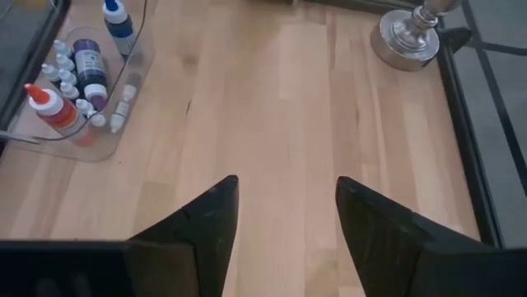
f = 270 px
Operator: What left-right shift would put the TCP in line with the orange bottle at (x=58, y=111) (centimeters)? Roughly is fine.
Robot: left 25cm
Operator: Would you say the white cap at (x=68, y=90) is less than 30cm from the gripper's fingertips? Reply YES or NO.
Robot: NO
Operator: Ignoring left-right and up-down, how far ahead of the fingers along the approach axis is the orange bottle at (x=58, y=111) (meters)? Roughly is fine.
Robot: around 0.20m
